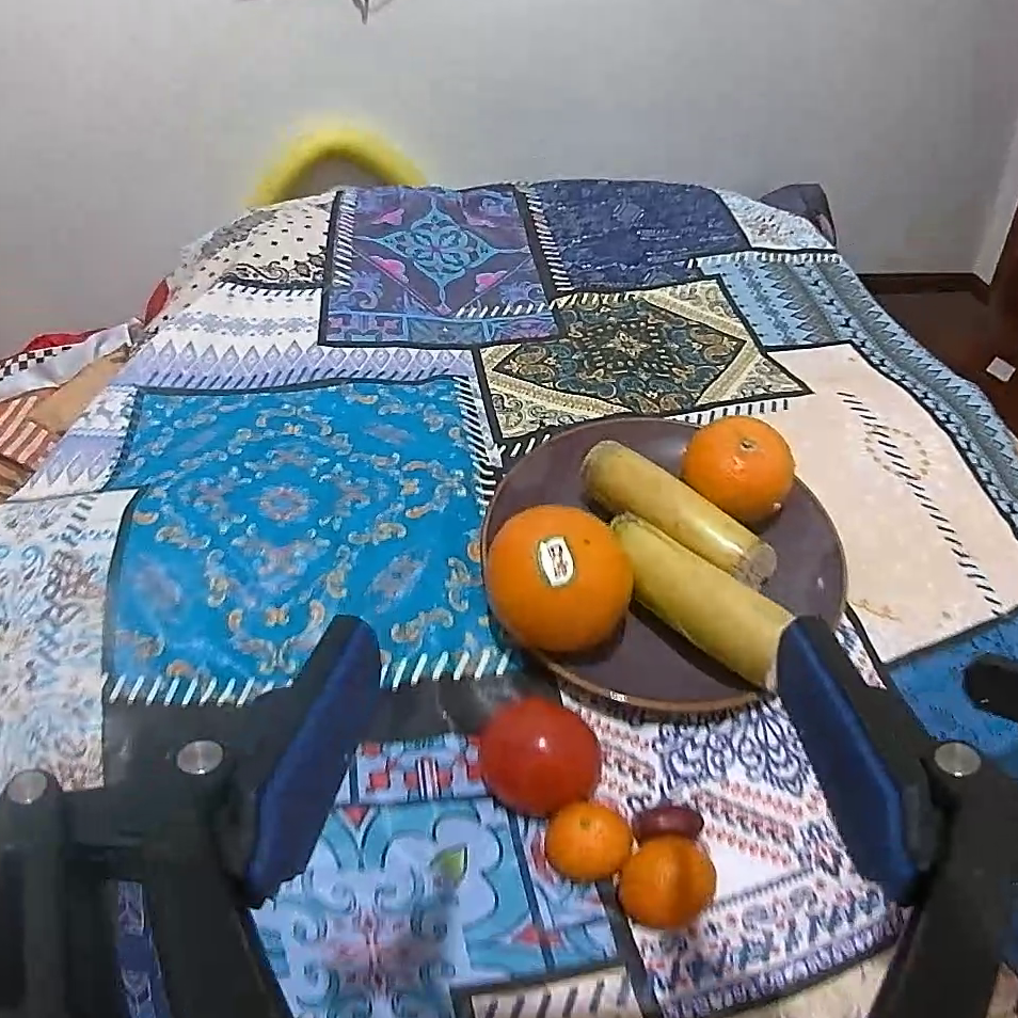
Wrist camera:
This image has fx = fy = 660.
**Question:** To shrink the gap between the small orange at <736, 462> and the red tomato at <540, 761>, which way in the picture should the small orange at <736, 462> be slid, left or right?
**Answer:** left

**Question:** If this photo were printed on thin paper and viewed through the back against a light, would the small orange at <736, 462> appear to the left or right of the red tomato at <540, 761>?
**Answer:** left

